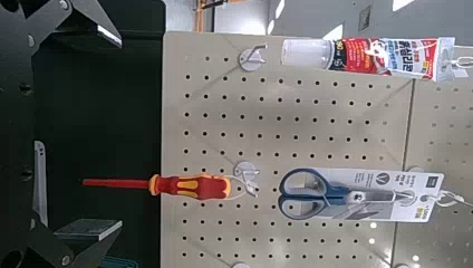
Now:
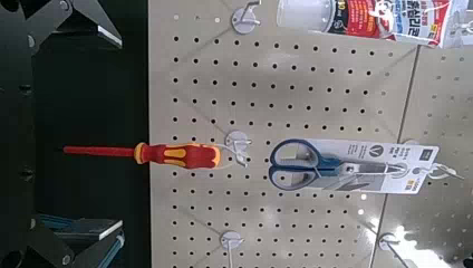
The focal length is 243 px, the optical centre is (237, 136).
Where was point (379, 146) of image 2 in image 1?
[385, 174]
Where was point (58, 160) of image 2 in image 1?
[72, 192]
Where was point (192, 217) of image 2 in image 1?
[201, 248]
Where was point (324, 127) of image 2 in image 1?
[329, 156]
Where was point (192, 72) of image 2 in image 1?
[202, 106]
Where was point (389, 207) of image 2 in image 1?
[401, 236]
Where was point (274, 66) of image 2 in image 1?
[280, 100]
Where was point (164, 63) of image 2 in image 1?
[176, 99]
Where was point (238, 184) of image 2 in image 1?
[247, 214]
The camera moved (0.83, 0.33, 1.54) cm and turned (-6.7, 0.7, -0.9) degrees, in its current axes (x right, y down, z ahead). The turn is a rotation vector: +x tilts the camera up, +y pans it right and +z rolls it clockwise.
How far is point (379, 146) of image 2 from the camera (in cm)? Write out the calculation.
Same point in image 1: (385, 174)
Lens distortion: small
With the camera's turn undone = (385, 174) rotated by (6.7, -0.7, 0.9) degrees = (379, 147)
Shift in y = 147 - 146 = 1 px, too small to triangulate
Estimated depth ≈ 29.4 cm
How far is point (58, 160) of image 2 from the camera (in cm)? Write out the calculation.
Same point in image 1: (72, 192)
Lens distortion: small
With the camera's turn undone = (72, 192) rotated by (6.7, -0.7, 0.9) degrees = (70, 160)
Shift in x = 70 - 58 = 12 px
Pixels from centre = 70 - 237 = -167 px
Depth = (focal length · move right - pixels from centre · move ahead) / shift = (243 · 0.83 - (-167) · 1.54) / 12 = (201.69 - (-257.18)) / 12 = 458.87 / 12 = 38.2 cm
